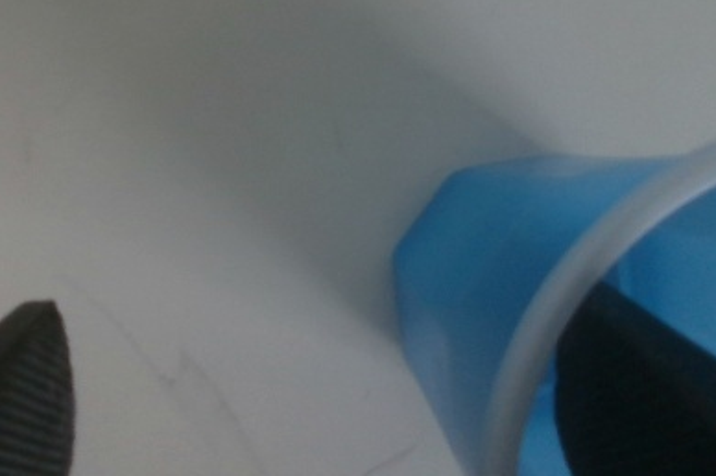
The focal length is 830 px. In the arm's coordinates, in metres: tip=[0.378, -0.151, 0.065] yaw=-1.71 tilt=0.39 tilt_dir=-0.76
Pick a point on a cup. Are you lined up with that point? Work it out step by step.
Cup: at (482, 262)
Where the gripper would land: (280, 315)
Gap right in the image ≈ 0.035 m
Gap up in the image ≈ 0.009 m
Image right, in the arm's axes = (cos(yaw), sin(yaw)) = (cos(-1.71), sin(-1.71)) = (-0.139, -0.990)
Image up, in the arm's axes = (-sin(yaw), cos(yaw)) = (0.990, -0.139)
Move = gap right * image right + gap up * image up = 0.035 * (-0.139, -0.990) + 0.009 * (0.990, -0.139) = (0.004, -0.036) m
New position = tip + move = (0.378, -0.151) + (0.004, -0.036) = (0.382, -0.187) m
Length of the move = sqrt(0.004^2 + (-0.036)^2) = 0.036 m
Lined up (within 0.02 m)? 0.036 >= 0.02, so no
